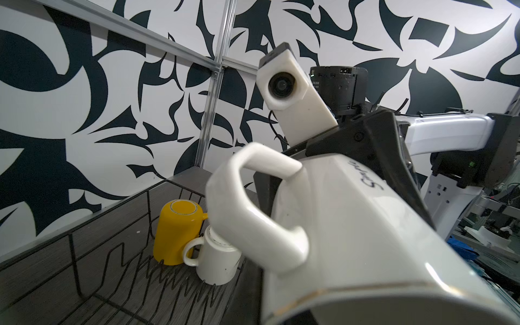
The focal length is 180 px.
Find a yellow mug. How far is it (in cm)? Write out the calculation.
Position in the image: (181, 217)
Edges: (158, 222), (192, 239)
Span in pixels = sqrt((192 - 158)^2 + (239 - 222)^2) = 38 px
Physical span ≈ 7.1 cm
Depth = focal length * physical span / span in pixels = 180 * 7.1 / 38 = 33.6 cm
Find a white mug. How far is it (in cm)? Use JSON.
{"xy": [217, 260], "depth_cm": 33.3}
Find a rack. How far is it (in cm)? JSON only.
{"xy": [93, 283], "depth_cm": 31.4}
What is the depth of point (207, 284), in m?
0.371
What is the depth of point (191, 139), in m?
0.781
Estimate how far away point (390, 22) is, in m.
0.603
